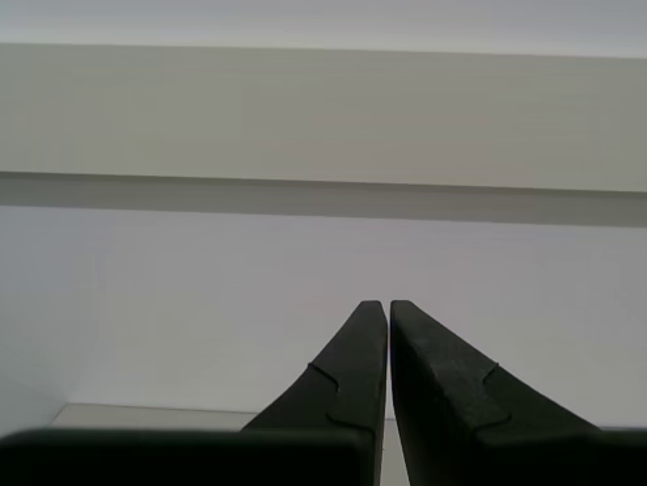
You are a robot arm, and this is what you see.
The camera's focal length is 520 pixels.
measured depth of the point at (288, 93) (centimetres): 44.6
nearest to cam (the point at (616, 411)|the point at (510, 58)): point at (510, 58)
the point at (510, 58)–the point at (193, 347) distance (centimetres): 43.5
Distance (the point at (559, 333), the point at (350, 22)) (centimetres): 40.5
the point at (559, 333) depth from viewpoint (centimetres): 57.8
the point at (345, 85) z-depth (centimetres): 44.4
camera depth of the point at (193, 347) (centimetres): 57.8
